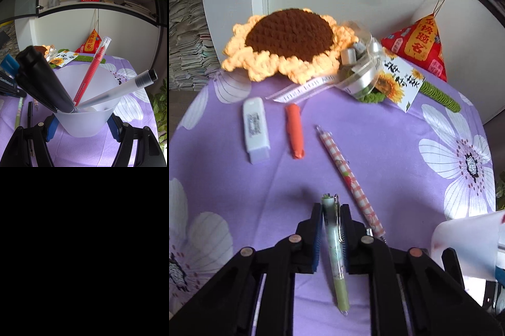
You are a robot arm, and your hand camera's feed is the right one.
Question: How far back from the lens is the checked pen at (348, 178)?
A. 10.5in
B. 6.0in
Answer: B

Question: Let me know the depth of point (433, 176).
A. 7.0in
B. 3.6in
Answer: A

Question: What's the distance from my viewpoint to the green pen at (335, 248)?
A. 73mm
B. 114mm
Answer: B

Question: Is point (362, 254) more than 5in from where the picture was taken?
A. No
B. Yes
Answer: A

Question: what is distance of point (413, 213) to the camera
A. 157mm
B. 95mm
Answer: A

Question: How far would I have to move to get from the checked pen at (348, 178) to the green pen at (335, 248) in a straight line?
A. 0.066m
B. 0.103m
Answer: A

